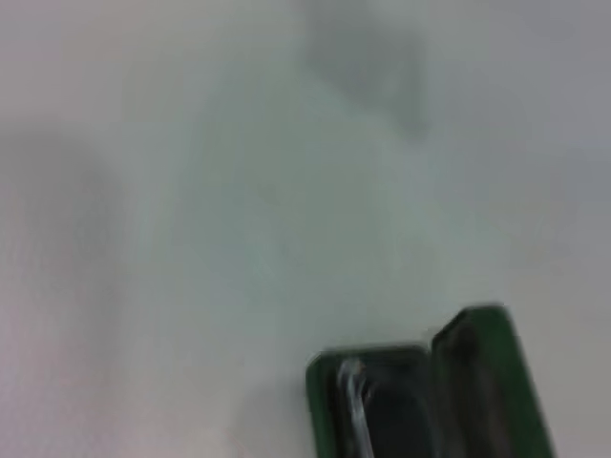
Distance from camera: which is greater, the point at (x=266, y=211) or the point at (x=302, y=25)?
point at (x=302, y=25)
is the point at (x=212, y=339) behind the point at (x=9, y=387) depth-wise
Answer yes or no.
yes
How far away from the viewer does the point at (x=189, y=84) sit? (in cm) Digits only.
31.9
Say how far the point at (x=224, y=265) is from the point at (x=9, y=387). (in cm) Digits only.
10.6
I need to know which of the point at (x=554, y=28) and the point at (x=224, y=265) is farther from the camera.
point at (x=554, y=28)
